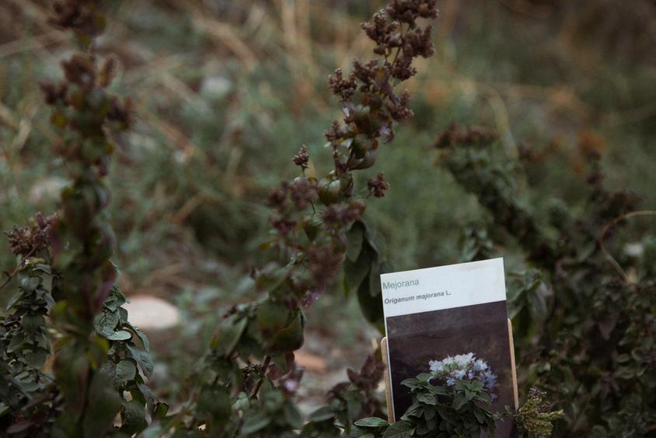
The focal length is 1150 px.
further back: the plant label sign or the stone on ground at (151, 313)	The stone on ground.
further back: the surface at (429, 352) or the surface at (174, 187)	The surface at (174, 187).
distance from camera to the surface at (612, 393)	33.8 inches.
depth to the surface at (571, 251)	38.5 inches.
